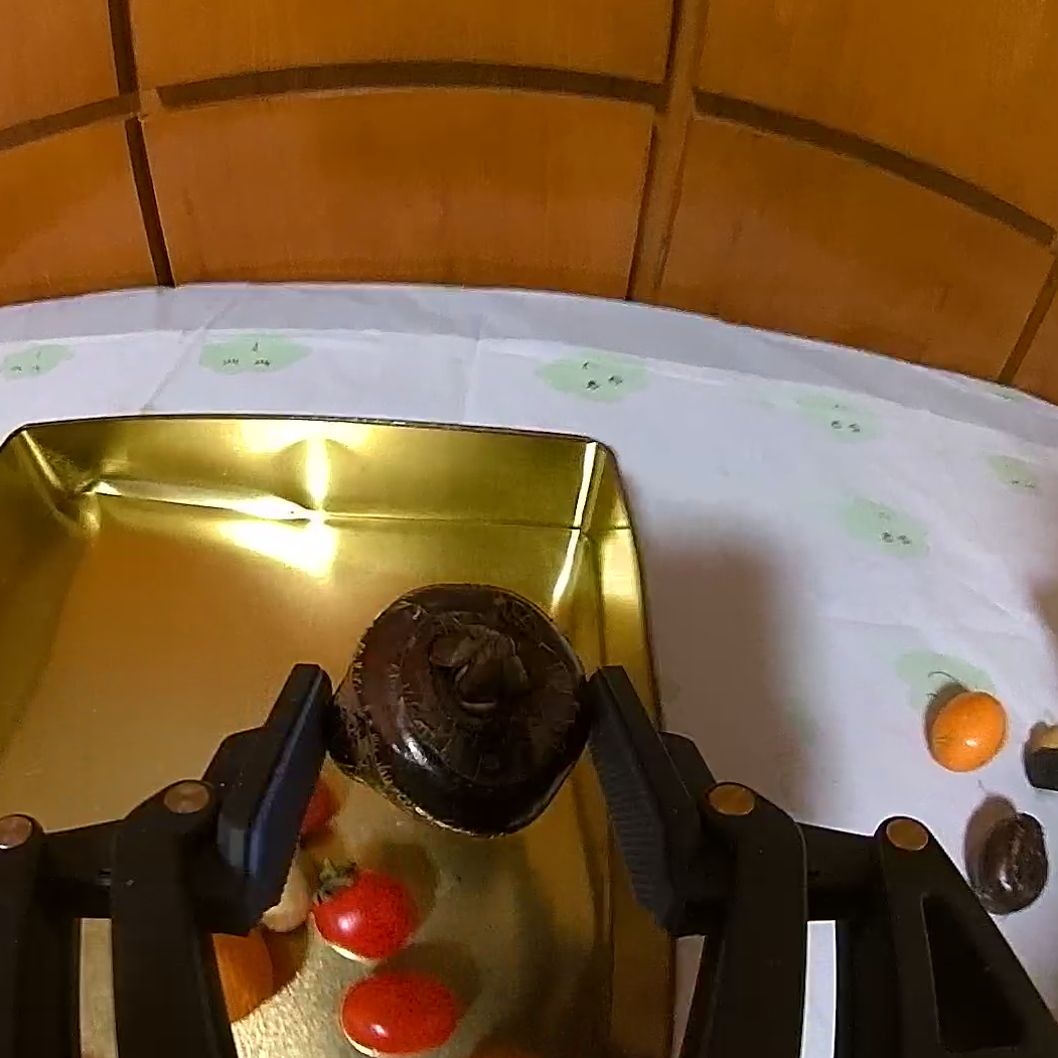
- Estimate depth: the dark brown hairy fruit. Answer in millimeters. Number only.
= 100
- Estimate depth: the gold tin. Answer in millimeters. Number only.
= 249
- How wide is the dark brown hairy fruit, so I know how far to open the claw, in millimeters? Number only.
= 44
